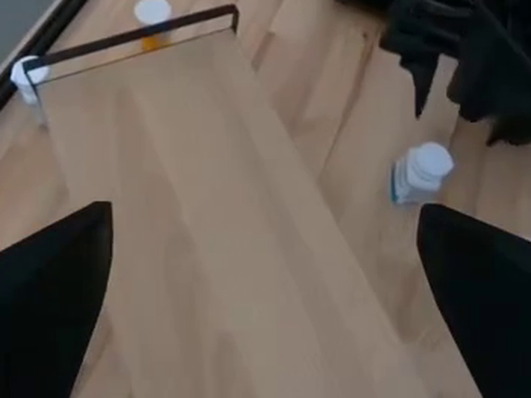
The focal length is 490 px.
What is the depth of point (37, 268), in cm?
7.2
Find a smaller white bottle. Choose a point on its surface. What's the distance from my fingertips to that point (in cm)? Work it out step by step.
Where the fingertips would meet: pixel (277, 231), depth ≈ 11.0 cm
Smaller white bottle: pixel (421, 170), depth ≈ 53.0 cm
Ahead = object depth - fingertip depth = 53.0 - 11.0 = 42.0 cm
Right of the fingertips ≈ 19.5 cm
Down from the fingertips ≈ 0.8 cm
Straight-line distance = √(ahead² + right² + down²) = √(42.0² + 19.5² + 0.8²) = 46.3 cm
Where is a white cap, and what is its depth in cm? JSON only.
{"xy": [153, 9], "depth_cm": 60.4}
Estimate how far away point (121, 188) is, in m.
0.407
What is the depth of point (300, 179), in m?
0.424
